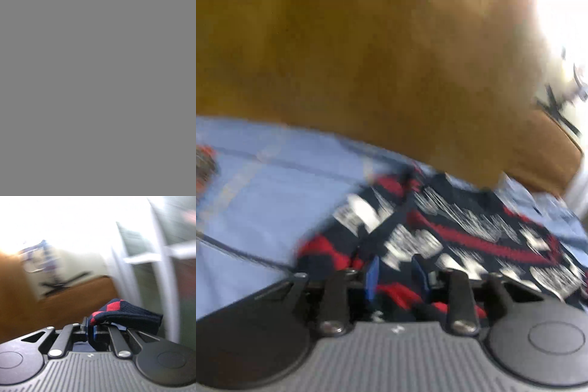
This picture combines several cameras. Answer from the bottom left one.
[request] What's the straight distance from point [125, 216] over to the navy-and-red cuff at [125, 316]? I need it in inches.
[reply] 15.3 inches
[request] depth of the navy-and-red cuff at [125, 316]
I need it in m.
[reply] 0.091 metres
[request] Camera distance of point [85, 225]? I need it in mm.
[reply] 473 millimetres
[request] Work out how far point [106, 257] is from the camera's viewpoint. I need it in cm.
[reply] 49.7 centimetres
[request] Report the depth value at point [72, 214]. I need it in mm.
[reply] 449 millimetres
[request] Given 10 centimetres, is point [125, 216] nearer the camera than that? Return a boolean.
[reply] False
